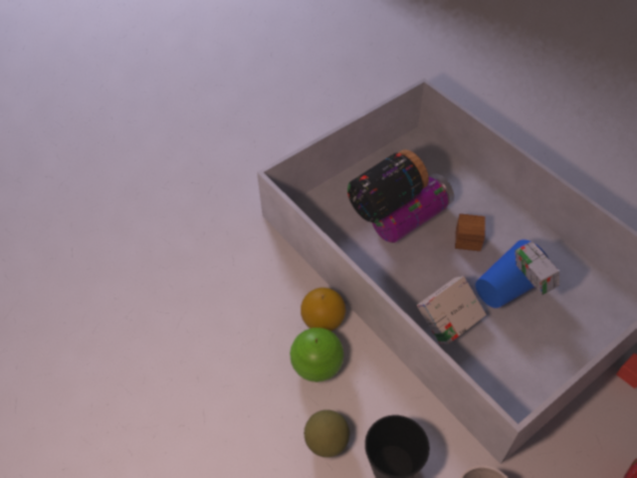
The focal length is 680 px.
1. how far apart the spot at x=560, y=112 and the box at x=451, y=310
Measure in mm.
The spot at x=560, y=112 and the box at x=451, y=310 are 602 mm apart.
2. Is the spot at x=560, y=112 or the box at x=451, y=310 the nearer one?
Between the spot at x=560, y=112 and the box at x=451, y=310, the one closer to the camera is the box at x=451, y=310.
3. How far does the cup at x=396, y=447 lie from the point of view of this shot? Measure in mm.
The estimated depth of the cup at x=396, y=447 from the camera is 996 mm.
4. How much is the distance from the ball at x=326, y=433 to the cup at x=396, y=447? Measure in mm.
A string stretched from the ball at x=326, y=433 to the cup at x=396, y=447 would measure 119 mm.
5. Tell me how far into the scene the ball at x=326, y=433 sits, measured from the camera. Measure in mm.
In camera coordinates, the ball at x=326, y=433 has a depth of 948 mm.
